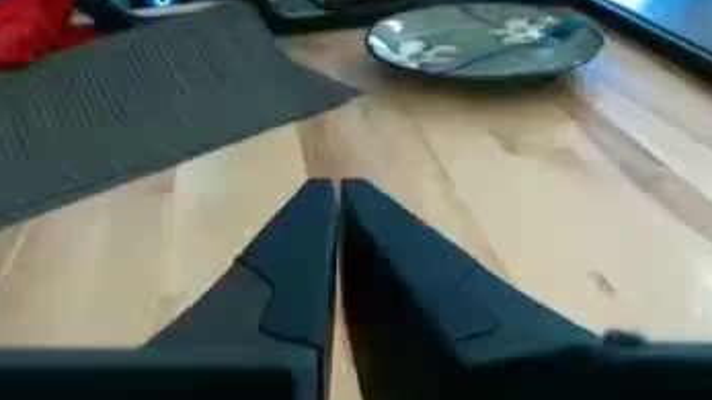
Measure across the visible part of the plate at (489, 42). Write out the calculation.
Actual size ≈ 21.5 cm
Edge pixels: (366, 42), (602, 42)
Size in the image = 602 − 366 = 236 px
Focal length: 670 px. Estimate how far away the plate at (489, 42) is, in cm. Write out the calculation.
Distance from the camera = focal length × actual size / size in the image = 670 × 21.5 / 236 = 61.0 cm
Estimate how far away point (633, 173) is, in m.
0.432
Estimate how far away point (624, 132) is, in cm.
48.4
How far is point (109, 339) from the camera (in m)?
0.333
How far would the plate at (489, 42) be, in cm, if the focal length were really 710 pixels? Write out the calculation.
Distance from the camera = focal length × actual size / size in the image = 710 × 21.5 / 236 = 64.7 cm
